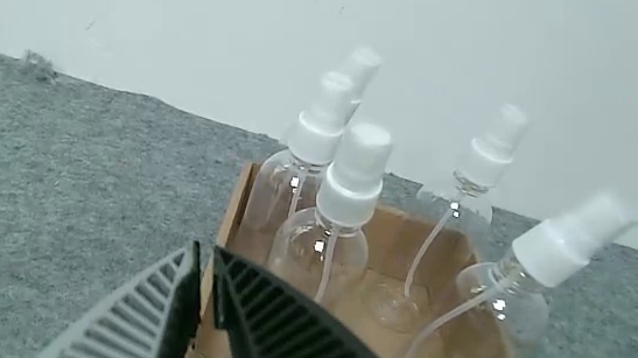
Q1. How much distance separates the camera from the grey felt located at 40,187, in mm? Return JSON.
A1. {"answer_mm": 329}

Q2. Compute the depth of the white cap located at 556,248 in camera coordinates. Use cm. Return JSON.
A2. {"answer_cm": 21}

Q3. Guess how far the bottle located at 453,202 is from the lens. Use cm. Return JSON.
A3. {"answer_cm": 32}

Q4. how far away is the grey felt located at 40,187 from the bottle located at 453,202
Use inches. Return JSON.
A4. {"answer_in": 10}

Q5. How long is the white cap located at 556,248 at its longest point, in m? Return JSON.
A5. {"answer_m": 0.04}

